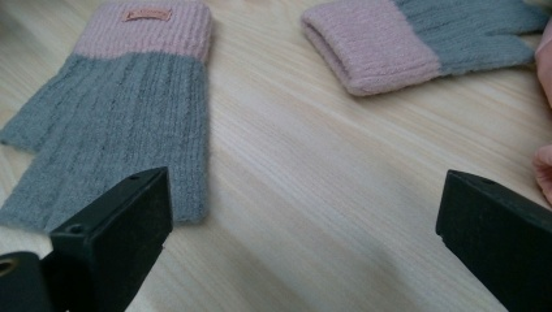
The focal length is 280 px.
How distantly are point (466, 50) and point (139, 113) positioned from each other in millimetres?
189

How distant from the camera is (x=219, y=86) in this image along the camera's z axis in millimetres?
172

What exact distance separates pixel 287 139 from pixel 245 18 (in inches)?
4.34

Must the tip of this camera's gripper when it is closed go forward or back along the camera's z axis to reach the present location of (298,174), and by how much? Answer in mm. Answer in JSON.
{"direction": "forward", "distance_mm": 27}

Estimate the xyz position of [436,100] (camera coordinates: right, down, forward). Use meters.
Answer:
(0.092, -0.031, 0.161)

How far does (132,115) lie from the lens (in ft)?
0.486

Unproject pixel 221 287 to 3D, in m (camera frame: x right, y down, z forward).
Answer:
(-0.022, 0.054, 0.114)

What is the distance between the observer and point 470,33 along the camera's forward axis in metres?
0.174

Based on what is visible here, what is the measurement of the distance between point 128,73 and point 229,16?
0.089 m

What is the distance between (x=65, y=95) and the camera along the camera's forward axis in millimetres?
156

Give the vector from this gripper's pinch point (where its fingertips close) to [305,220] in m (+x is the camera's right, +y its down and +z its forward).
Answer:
(0.005, 0.023, 0.015)

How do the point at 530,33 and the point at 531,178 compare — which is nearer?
the point at 531,178

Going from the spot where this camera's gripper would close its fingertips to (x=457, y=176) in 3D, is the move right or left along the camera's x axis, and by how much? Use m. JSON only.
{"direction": "right", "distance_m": 0.043}

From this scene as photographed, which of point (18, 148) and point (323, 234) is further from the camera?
point (18, 148)

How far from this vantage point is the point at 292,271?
0.384 feet

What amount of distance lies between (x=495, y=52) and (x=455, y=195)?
5.40 inches

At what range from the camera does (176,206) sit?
12.8cm

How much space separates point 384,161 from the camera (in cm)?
14.2

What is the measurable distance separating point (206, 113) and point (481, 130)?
5.86 inches

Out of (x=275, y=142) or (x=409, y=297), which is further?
(x=275, y=142)

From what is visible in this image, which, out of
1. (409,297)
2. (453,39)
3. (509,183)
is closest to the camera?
(409,297)

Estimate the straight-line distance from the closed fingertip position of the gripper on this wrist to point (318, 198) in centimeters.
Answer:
2.7

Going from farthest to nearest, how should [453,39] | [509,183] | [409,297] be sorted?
[453,39], [509,183], [409,297]

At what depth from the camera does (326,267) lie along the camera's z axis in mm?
117

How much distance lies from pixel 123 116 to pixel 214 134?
0.048 m

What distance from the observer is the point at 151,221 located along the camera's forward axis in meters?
0.076

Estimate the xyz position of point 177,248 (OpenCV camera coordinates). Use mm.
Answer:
(-43, 41, 123)
